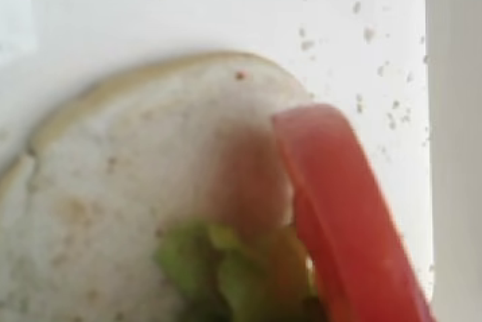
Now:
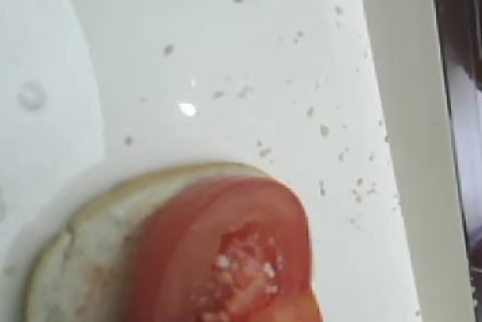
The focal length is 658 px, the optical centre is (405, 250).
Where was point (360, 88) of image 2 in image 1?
out of view
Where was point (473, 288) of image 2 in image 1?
out of view
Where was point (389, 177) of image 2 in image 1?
[423, 106]
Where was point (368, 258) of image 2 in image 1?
[393, 196]
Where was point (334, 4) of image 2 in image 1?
out of view
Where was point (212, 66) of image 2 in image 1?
out of view
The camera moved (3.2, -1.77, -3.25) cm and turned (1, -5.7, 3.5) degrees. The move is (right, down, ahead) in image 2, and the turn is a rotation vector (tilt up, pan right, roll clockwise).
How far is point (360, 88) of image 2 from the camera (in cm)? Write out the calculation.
In image 1: out of view, so can't triangulate
Estimated depth ≈ 23.4 cm
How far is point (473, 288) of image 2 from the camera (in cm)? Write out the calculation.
In image 1: out of view, so can't triangulate
Estimated depth ≈ 28.3 cm
